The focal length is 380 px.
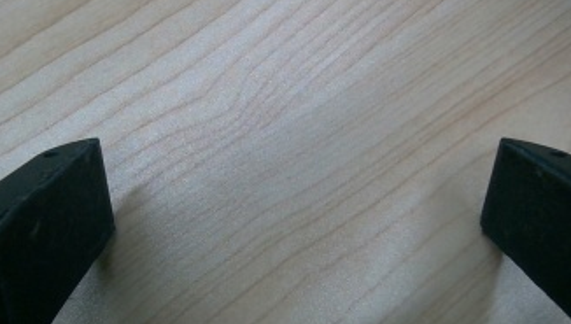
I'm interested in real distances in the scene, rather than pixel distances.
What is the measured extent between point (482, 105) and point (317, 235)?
0.204 feet

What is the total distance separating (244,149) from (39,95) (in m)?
0.062

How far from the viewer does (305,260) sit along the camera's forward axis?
0.093 metres

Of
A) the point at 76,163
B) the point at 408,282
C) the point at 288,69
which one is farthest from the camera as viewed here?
the point at 288,69

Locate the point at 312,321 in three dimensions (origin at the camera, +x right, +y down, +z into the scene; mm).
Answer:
(6, 37, 88)

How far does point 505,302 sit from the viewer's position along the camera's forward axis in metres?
0.092

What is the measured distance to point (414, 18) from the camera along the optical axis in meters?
0.123

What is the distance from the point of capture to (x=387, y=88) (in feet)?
0.370

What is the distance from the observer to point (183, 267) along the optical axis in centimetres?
9.1

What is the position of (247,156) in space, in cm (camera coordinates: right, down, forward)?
(-1.0, -0.1, 10.3)

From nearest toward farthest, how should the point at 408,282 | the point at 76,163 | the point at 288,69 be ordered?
the point at 76,163
the point at 408,282
the point at 288,69

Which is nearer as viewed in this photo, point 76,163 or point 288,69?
point 76,163

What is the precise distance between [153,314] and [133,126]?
0.164 ft

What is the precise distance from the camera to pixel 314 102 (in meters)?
0.110

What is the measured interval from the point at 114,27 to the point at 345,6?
0.242 feet

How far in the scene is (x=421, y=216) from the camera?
9.9cm

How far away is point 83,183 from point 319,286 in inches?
2.25

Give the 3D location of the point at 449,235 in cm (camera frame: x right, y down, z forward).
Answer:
(4.1, 1.9, 9.7)

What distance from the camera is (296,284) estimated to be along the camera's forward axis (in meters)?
0.091

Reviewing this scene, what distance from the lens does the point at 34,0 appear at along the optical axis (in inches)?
4.68

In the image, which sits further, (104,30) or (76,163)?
(104,30)

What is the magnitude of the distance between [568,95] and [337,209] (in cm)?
7.9
